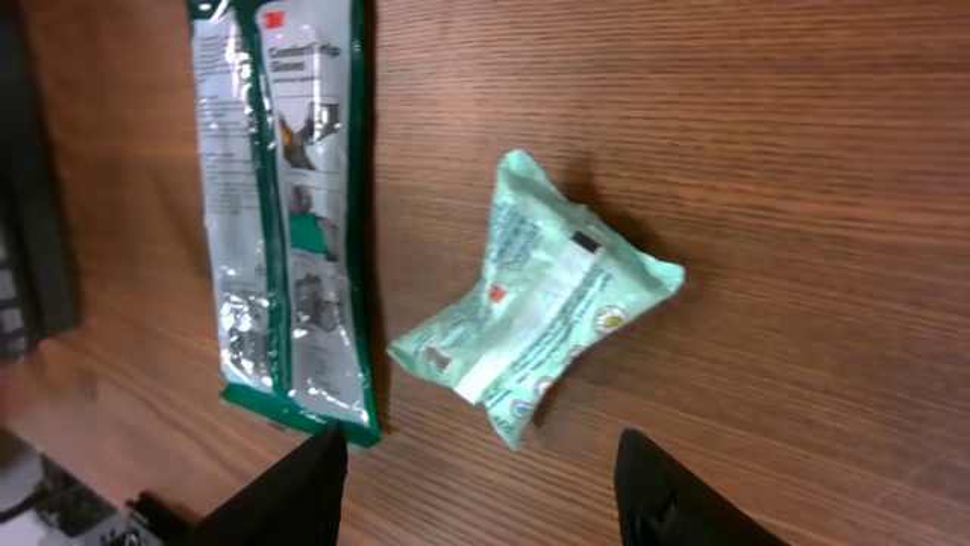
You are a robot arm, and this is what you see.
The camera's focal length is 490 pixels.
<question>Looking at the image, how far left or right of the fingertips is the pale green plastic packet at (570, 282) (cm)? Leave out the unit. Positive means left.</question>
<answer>-3.2</answer>
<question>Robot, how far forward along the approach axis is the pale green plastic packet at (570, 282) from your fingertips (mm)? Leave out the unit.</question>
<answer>88</answer>
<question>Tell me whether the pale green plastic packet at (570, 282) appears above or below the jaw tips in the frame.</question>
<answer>above</answer>
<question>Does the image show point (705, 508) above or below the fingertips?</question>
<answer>below</answer>
